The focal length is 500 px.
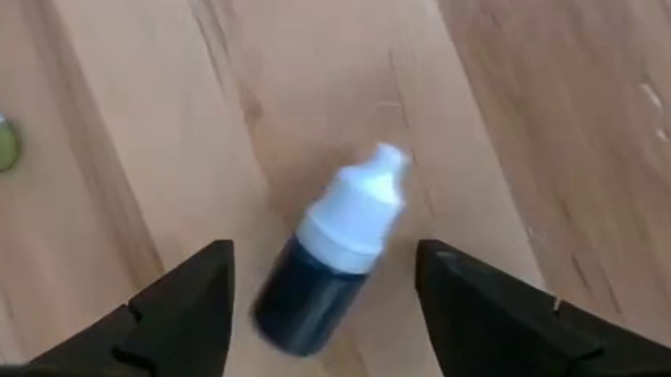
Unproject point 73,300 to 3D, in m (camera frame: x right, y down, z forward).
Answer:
(-0.081, 0.035, 0.147)

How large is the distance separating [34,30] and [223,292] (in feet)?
0.32

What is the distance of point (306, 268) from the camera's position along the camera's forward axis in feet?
0.34

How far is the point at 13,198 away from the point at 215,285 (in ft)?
0.33

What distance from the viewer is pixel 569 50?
0.10 m

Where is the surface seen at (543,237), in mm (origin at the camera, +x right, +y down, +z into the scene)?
(42, 10, 109)

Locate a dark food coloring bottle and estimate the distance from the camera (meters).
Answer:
(326, 261), 0.103 meters

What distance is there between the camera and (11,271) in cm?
15.1

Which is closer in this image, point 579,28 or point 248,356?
point 579,28

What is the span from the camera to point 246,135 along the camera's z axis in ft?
0.39

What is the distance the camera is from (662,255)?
0.10m

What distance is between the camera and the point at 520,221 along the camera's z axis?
0.357 ft

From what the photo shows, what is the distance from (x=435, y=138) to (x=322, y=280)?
0.04 meters

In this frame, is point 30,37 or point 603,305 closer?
point 603,305

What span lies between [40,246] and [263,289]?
8.2cm

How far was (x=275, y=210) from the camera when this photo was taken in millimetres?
123

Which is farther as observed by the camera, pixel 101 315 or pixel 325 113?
pixel 101 315

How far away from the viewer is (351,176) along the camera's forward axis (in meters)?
0.10
